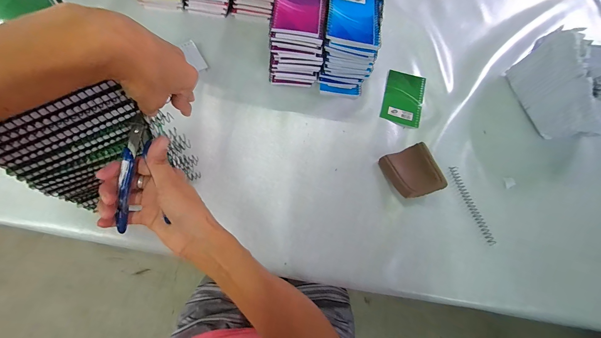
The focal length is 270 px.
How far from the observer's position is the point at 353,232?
439 millimetres

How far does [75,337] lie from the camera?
1.072 metres

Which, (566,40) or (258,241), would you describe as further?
(566,40)

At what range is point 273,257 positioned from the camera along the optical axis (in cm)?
41.2

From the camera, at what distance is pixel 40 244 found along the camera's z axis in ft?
3.855

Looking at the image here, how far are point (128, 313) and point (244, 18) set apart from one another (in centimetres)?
121.8

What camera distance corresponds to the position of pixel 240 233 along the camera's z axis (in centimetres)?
42.2

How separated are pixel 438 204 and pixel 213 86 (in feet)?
1.534

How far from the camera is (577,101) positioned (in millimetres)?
469

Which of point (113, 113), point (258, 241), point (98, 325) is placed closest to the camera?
point (113, 113)

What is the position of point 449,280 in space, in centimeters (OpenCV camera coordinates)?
(24.3, 18.2, 43.5)

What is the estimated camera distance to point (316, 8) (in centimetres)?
47.8

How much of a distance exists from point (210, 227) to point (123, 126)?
14.4cm

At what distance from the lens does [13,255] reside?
1.155 metres

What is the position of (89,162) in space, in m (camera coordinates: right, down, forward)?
(-0.233, -0.008, 0.296)

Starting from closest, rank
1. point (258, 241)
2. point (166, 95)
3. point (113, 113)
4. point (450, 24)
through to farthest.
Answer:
point (166, 95) → point (113, 113) → point (258, 241) → point (450, 24)

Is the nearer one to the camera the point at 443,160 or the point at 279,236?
the point at 279,236

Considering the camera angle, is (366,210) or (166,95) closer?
(166,95)

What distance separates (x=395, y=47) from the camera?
602mm

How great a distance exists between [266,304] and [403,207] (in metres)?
0.283

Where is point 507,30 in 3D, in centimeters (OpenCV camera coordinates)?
(51.5, -34.6, 66.4)

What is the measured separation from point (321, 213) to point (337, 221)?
0.029 metres

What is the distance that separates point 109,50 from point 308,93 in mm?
392
